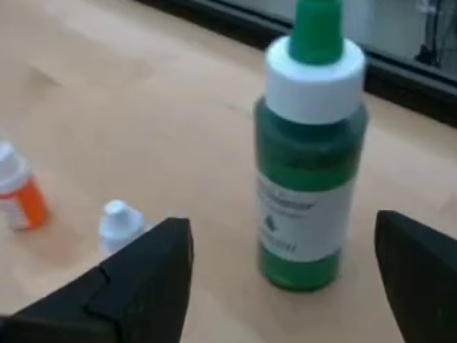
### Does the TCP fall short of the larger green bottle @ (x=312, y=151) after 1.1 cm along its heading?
Yep

